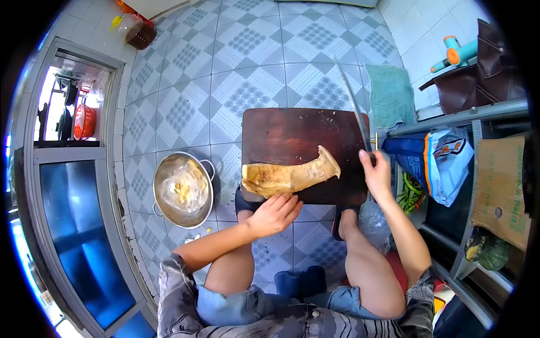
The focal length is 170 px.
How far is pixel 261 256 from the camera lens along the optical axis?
66.1cm

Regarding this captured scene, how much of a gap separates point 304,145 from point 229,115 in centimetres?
33.9

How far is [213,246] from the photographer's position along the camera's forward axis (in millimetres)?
353

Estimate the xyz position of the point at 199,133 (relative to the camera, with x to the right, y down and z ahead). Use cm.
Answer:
(-29.5, -16.2, 64.2)

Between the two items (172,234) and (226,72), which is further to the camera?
(172,234)

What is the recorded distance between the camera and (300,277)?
544 mm

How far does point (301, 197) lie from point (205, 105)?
51.9 cm

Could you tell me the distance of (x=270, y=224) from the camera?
1.202 ft

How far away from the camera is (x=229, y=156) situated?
63.7cm

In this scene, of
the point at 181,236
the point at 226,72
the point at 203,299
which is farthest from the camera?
the point at 181,236

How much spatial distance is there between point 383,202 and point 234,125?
54.7cm

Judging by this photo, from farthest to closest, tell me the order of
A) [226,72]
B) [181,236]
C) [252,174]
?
[181,236]
[226,72]
[252,174]

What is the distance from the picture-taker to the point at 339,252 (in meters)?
0.638

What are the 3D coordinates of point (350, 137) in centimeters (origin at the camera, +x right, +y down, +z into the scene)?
(21.1, -9.8, 43.0)

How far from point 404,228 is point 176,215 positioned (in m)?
0.753

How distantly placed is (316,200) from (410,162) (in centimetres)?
30.8

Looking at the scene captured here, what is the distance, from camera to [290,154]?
451mm

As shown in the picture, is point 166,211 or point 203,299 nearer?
point 203,299

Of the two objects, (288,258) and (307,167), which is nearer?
(307,167)

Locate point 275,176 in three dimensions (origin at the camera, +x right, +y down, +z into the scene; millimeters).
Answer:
(6, 7, 445)

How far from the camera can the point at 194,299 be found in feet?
0.776

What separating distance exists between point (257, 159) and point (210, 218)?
0.376 metres

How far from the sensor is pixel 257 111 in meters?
0.455
